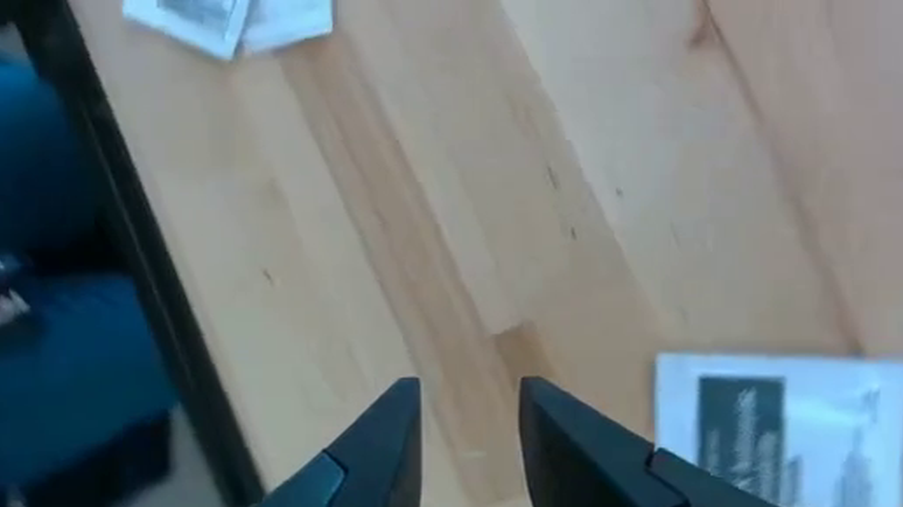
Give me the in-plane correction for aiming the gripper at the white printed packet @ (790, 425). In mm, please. Right 82 millimetres / down 22 millimetres
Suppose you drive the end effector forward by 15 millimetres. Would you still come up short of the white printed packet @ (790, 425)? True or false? True
